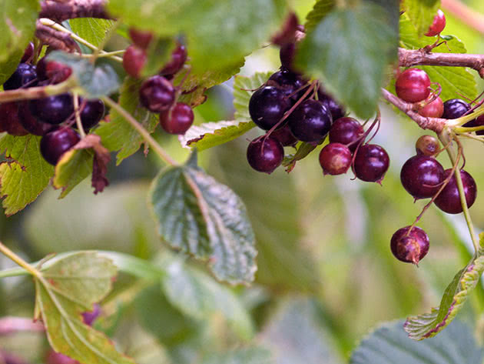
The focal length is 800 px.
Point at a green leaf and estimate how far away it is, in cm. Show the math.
Pixel: (205, 221)
Edge pixels: (160, 171), (253, 278)
Apparent size = √((253 − 160)² + (278 − 171)²) = 142 px
True size ≈ 3.3 cm
Distance from the camera = focal length × true size ÷ apparent size = 800 × 3.3 ÷ 142 = 18.6 cm
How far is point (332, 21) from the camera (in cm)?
16.9
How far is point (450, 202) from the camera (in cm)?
21.2
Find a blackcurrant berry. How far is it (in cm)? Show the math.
Pixel: (452, 193)
Edge pixels: (442, 210), (471, 176)
Apparent size = √((471 − 442)² + (210 − 176)²) = 45 px
True size ≈ 1.2 cm
Distance from the camera = focal length × true size ÷ apparent size = 800 × 1.2 ÷ 45 = 21.3 cm
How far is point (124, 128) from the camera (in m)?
0.194
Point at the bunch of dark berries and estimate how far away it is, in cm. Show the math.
Pixel: (159, 84)
Edge pixels: (132, 28), (183, 133)
Apparent size = √((183 − 132)² + (133 − 28)²) = 117 px
True size ≈ 2.7 cm
Distance from the camera = focal length × true size ÷ apparent size = 800 × 2.7 ÷ 117 = 18.5 cm
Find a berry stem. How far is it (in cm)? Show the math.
Pixel: (140, 131)
Edge pixels: (103, 97), (177, 165)
Apparent size = √((177 − 103)² + (165 − 97)²) = 100 px
True size ≈ 2.3 cm
Distance from the camera = focal length × true size ÷ apparent size = 800 × 2.3 ÷ 100 = 18.4 cm
